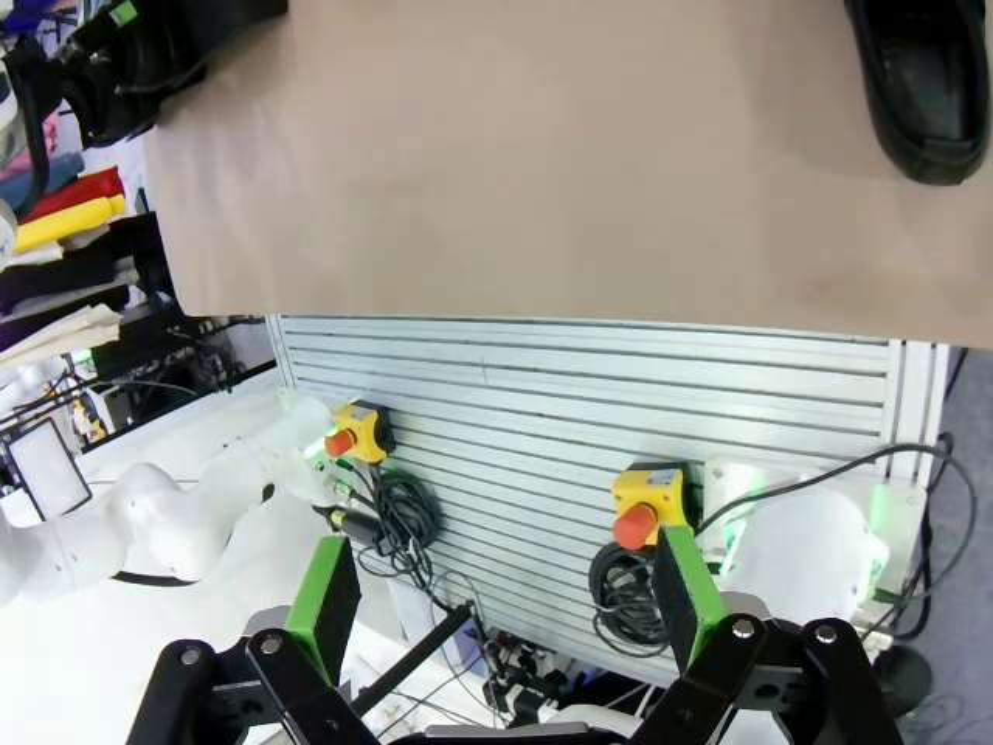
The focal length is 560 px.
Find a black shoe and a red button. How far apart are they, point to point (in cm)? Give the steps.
Black shoe: pixel (922, 47), depth ≈ 21.6 cm
Red button: pixel (636, 526), depth ≈ 55.2 cm
Difference in the image plane ≈ 35.8 cm
Depth difference = 55.2 - 21.6 = 33.6 cm
Distance = sqrt(difference in the image plane^2 + depth difference^2) = sqrt(35.8^2 + 33.6^2) = 49.1 cm
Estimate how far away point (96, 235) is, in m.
1.633
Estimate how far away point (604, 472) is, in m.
0.671
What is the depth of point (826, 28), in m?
0.254
